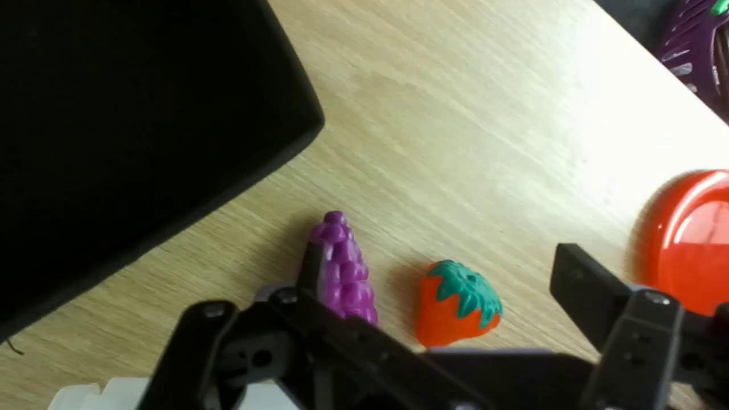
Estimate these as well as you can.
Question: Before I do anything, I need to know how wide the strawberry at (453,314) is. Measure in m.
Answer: around 0.042 m

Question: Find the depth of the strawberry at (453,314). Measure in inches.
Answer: around 8.2 in

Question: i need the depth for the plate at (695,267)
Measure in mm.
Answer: around 306 mm

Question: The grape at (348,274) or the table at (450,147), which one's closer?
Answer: the grape

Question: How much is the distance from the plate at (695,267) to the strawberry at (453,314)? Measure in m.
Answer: around 0.221 m

